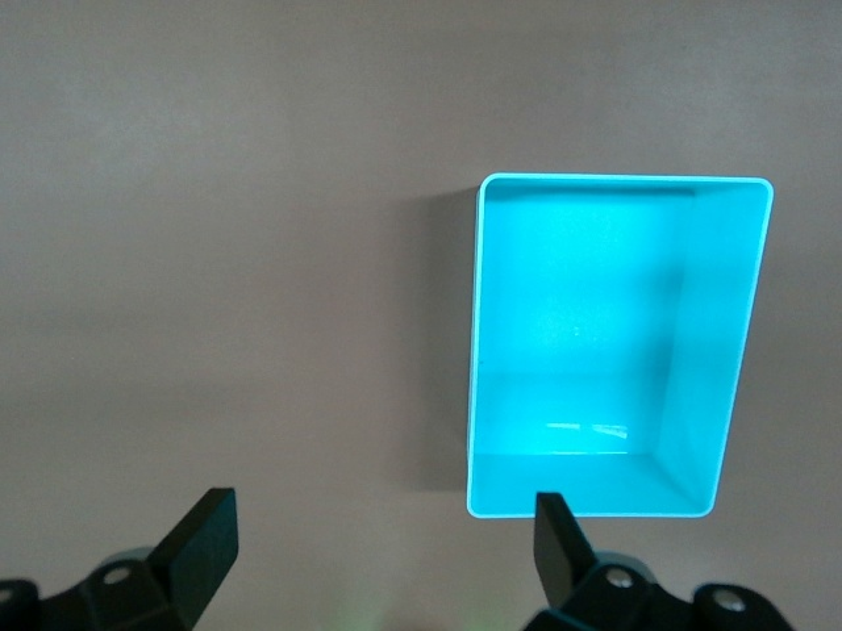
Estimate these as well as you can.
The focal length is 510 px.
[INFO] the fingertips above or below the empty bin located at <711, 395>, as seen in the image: below
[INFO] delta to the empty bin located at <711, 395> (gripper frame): right 11 inches / down 2 inches / forward 12 inches
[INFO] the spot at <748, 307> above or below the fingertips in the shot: above
